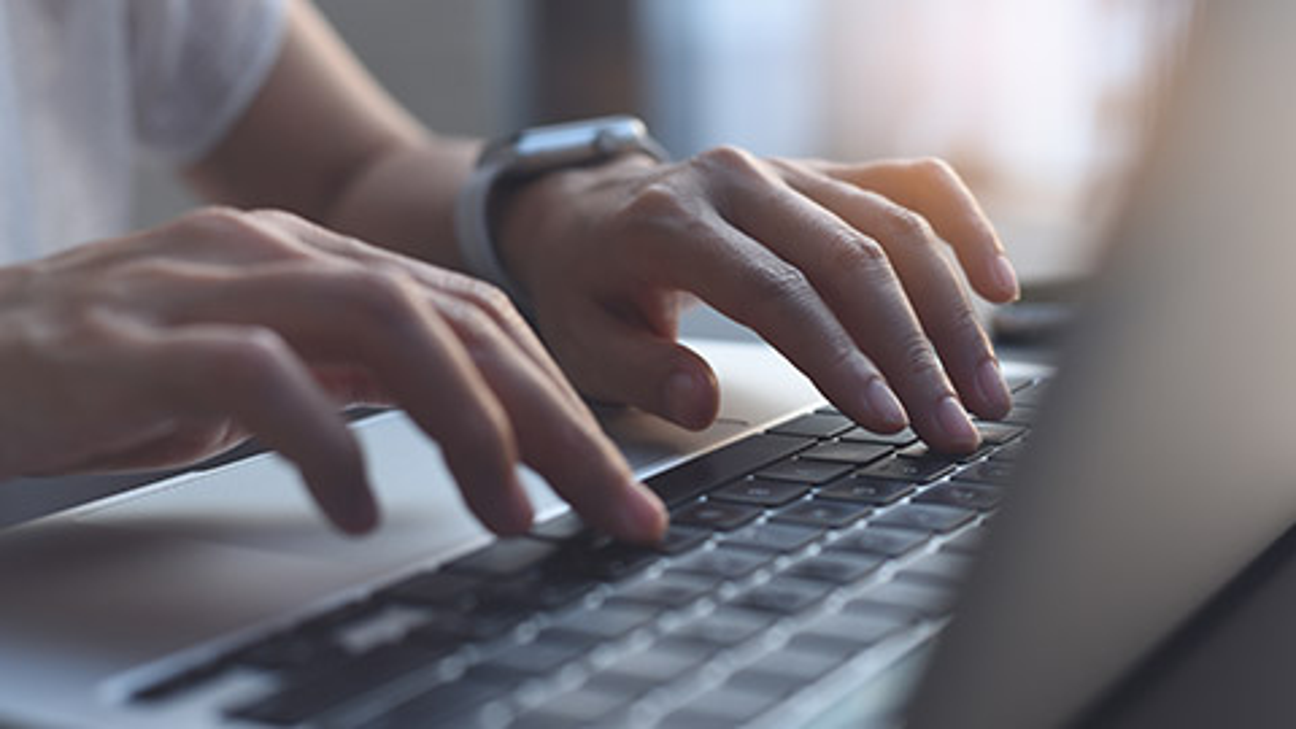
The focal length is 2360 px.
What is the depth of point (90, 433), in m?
0.654
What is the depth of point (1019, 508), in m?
0.516
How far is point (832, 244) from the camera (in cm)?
80.3
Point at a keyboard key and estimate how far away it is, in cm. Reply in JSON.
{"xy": [724, 465], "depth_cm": 71.8}
